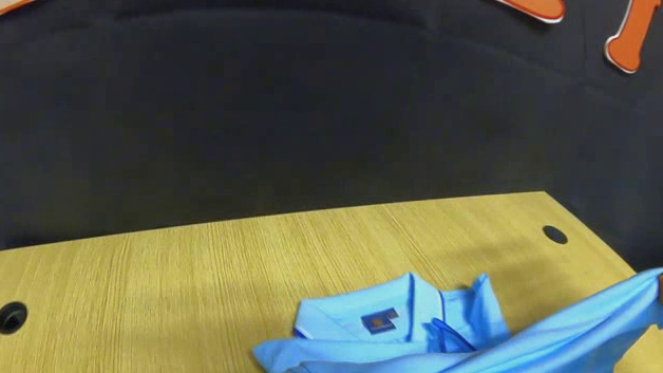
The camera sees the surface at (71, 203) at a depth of 32.9 centimetres.
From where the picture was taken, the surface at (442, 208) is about 54.2 centimetres away.
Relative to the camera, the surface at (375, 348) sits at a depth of 28.0 centimetres.
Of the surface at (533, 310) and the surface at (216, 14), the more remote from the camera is the surface at (533, 310).
